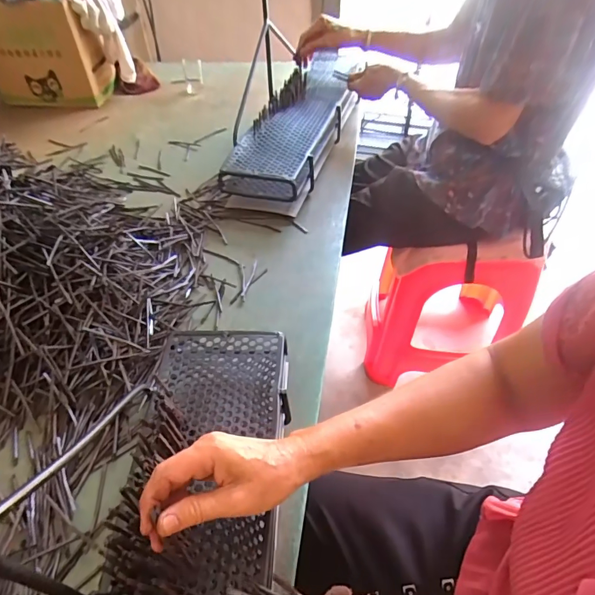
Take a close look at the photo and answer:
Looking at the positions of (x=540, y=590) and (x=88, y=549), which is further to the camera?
(x=88, y=549)

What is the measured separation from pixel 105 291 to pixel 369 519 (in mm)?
473

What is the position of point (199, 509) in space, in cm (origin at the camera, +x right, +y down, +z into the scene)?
(-7.1, 15.4, 28.6)

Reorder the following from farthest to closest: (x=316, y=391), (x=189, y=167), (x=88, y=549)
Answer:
(x=189, y=167) > (x=316, y=391) > (x=88, y=549)

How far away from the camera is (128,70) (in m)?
1.290

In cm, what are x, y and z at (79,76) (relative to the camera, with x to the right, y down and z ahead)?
(-62.4, -62.0, 124.6)

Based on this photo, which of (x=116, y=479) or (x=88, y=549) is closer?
(x=88, y=549)

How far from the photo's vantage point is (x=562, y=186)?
90.6 cm

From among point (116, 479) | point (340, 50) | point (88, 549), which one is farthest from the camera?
point (340, 50)

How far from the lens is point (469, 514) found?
0.446 metres

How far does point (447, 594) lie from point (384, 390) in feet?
2.941

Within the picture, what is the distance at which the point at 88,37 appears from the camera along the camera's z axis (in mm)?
1198

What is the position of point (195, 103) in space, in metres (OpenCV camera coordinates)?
(-0.297, -0.545, 1.268)

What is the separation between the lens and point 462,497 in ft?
1.584

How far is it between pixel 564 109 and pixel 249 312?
1.996ft

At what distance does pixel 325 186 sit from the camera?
35.87 inches

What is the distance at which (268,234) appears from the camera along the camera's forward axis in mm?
803

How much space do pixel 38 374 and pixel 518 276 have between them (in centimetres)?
98.0

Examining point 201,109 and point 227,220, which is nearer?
point 227,220

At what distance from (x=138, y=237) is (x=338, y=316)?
848 mm

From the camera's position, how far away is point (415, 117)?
2.293 metres

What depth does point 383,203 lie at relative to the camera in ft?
3.226

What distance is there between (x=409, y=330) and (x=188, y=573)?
0.910 metres
